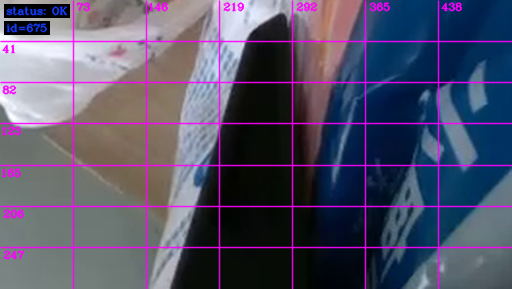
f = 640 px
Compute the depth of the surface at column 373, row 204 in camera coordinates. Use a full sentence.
From the lens, the surface at column 373, row 204 is about 7.2cm away.
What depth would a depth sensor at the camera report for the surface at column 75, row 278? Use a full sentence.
The camera depth at the surface at column 75, row 278 is 135.4cm.
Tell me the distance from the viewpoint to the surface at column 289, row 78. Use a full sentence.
The estimated depth of the surface at column 289, row 78 from the camera is 9.3cm.
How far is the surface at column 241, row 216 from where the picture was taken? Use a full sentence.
Seen from the camera, the surface at column 241, row 216 lies at a depth of 7.8cm.
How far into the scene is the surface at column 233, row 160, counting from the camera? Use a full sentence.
In camera coordinates, the surface at column 233, row 160 has a depth of 8.4cm.
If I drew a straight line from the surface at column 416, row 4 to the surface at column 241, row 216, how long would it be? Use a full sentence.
From the surface at column 416, row 4 to the surface at column 241, row 216 it is 3.2cm.
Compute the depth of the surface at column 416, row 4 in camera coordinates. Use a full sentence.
The surface at column 416, row 4 has a depth from the camera of 6.6cm.
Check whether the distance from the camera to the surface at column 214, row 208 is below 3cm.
no
